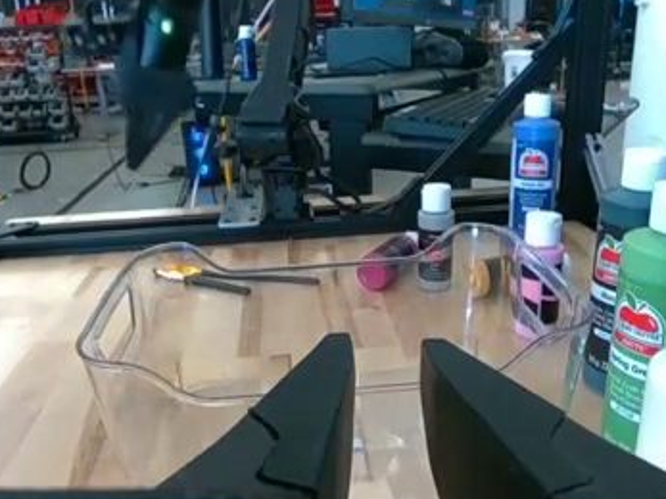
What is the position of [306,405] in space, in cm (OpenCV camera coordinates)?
(-0.3, 1.9, 7.7)

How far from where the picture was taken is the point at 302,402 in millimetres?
78

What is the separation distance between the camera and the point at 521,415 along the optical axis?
7.5cm

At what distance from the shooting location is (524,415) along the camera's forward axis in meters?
0.075

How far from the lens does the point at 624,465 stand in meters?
0.063

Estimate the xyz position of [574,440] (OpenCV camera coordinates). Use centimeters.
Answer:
(2.7, 2.1, 6.8)

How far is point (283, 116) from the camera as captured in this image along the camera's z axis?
26.45 inches

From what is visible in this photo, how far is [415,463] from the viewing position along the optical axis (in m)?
0.300

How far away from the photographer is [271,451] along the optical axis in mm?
65

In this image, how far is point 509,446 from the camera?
0.067 meters

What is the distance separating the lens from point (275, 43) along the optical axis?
66.7 centimetres
